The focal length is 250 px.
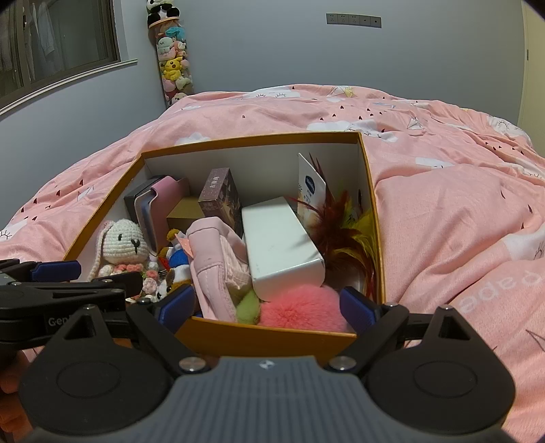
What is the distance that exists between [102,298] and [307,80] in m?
2.140

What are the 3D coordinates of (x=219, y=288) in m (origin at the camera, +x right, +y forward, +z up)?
(-0.038, 0.192, -0.045)

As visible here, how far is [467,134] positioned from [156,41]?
2.350 meters

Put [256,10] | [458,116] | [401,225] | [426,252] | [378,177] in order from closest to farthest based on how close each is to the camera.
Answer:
[426,252] < [401,225] < [378,177] < [458,116] < [256,10]

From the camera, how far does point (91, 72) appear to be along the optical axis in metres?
1.150

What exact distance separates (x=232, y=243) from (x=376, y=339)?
0.597 feet

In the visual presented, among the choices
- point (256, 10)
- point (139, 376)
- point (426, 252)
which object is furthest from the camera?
point (256, 10)

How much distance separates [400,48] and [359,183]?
2.019 metres

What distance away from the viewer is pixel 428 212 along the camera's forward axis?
0.823ft

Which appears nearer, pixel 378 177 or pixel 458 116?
pixel 378 177

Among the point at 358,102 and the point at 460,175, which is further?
the point at 358,102

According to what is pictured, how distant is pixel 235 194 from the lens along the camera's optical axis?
32.1cm

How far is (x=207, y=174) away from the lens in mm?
334

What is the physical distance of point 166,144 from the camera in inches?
22.08

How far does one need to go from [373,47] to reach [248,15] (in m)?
1.030

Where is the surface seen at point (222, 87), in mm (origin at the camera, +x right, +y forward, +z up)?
(-409, 1971, 1256)

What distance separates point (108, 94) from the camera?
1354mm

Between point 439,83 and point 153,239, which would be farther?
point 439,83

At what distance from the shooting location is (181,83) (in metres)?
1.855

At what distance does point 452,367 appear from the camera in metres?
0.045

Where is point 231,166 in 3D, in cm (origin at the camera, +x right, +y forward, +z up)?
(-4.8, 31.8, 8.1)

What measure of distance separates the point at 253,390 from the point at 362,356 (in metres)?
0.032

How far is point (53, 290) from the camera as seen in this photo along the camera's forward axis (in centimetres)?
9.9
